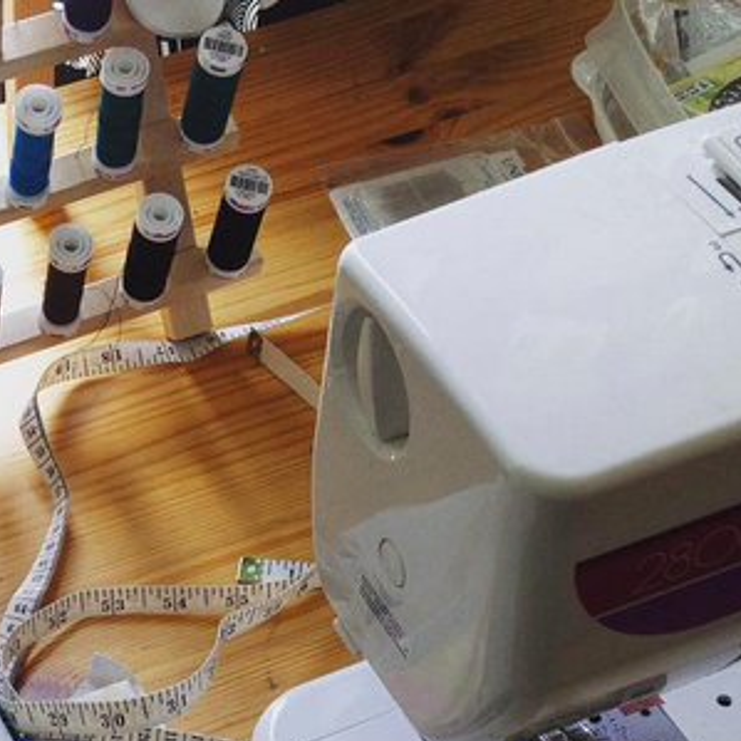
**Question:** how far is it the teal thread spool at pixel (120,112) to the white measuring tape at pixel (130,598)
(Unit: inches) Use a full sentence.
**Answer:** Measured in 3D, the distance from the teal thread spool at pixel (120,112) to the white measuring tape at pixel (130,598) is 8.2 in.

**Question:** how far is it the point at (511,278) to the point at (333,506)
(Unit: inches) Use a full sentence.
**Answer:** Measured in 3D, the distance from the point at (511,278) to the point at (333,506) is 4.5 in.

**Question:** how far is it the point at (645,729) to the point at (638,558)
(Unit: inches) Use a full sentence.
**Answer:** Measured in 3D, the distance from the point at (645,729) to the point at (638,558) is 6.8 in.

